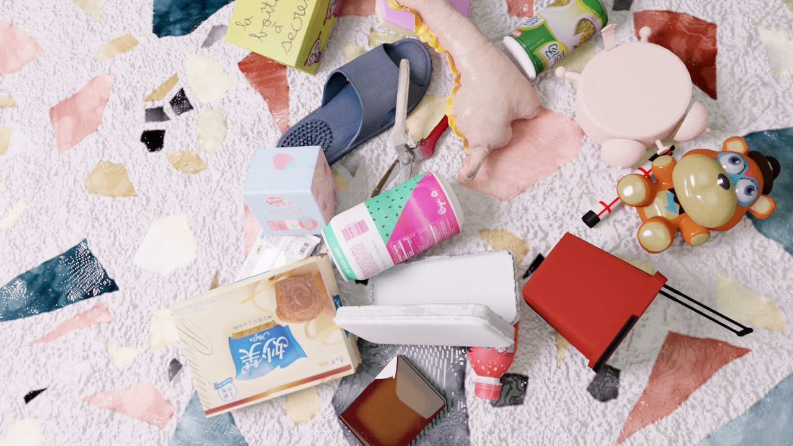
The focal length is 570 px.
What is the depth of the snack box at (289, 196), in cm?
74.4
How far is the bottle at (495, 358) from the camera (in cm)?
68.7
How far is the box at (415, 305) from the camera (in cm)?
65.7
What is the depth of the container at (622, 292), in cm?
62.4
